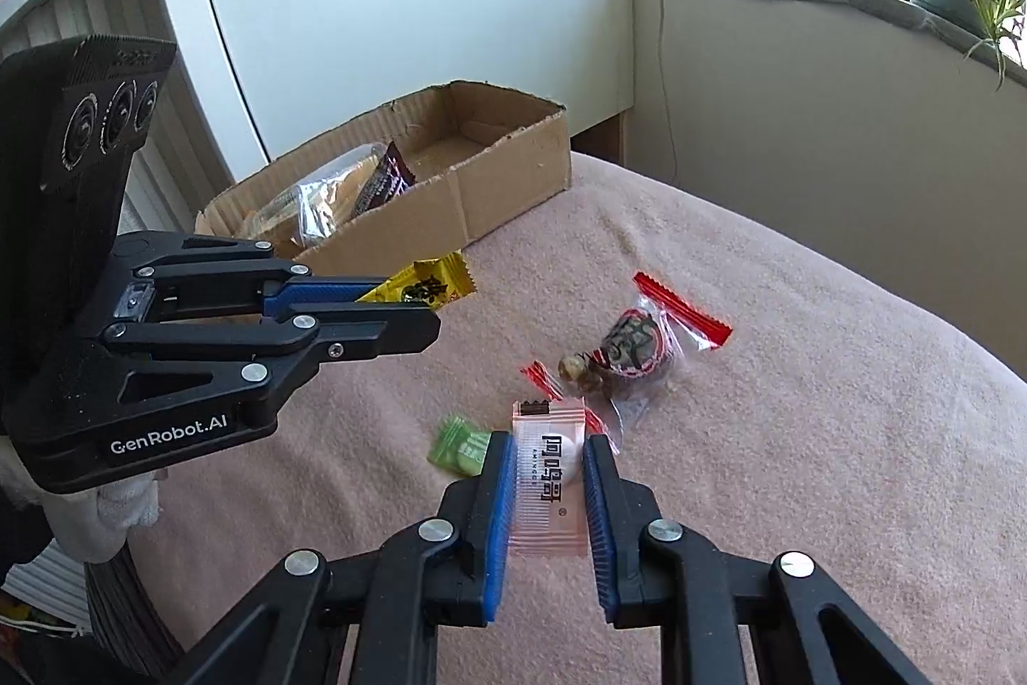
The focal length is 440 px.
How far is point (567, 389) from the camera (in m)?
0.204
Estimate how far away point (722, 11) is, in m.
0.480
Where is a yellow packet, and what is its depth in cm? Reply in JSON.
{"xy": [443, 279], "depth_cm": 14.8}
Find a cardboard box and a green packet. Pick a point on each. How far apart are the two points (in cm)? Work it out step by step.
Cardboard box: at (487, 154), depth ≈ 24.1 cm
Green packet: at (459, 450), depth ≈ 18.5 cm
Gap across the image ≈ 15.6 cm
Depth gap = 24.1 - 18.5 = 5.6 cm
Straight-line distance = sqrt(gap across the image^2 + depth gap^2) = sqrt(15.6^2 + 5.6^2) = 16.6 cm
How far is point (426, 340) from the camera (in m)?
0.151
